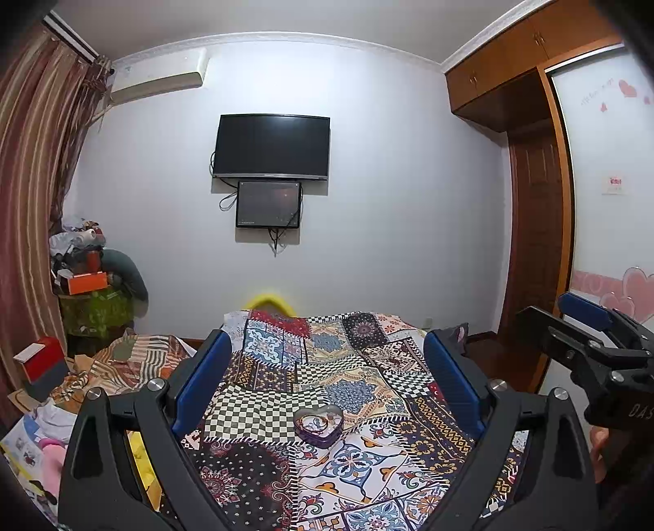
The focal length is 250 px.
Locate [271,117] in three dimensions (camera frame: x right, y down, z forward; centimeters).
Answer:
(-36.0, -93.6, 138.9)

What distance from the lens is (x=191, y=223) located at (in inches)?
57.18

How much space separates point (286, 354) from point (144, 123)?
6.111 ft

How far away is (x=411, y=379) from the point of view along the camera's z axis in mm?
612

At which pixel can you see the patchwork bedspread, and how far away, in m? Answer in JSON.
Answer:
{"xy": [359, 469], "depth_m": 0.278}

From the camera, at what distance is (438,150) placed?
169.5cm

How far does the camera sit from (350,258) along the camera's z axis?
1.681 metres

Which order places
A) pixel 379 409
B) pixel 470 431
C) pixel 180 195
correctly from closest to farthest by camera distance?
pixel 470 431
pixel 379 409
pixel 180 195

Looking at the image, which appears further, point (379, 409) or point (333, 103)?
point (333, 103)

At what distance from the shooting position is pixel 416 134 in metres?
1.644

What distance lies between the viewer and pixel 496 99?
124.5 centimetres

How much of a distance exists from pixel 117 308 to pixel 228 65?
1870 millimetres

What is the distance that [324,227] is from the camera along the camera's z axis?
63.74 inches

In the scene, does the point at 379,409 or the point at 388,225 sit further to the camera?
the point at 388,225

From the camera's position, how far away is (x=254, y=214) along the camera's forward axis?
1.456 metres

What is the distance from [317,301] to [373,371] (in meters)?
1.056

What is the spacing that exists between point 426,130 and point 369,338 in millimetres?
1631

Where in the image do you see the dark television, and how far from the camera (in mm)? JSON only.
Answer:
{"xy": [271, 146], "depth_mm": 1416}

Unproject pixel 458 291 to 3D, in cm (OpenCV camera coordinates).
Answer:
(108.6, 23.0, 189.4)

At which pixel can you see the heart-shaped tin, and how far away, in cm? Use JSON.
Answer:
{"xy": [319, 422], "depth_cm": 42.3}
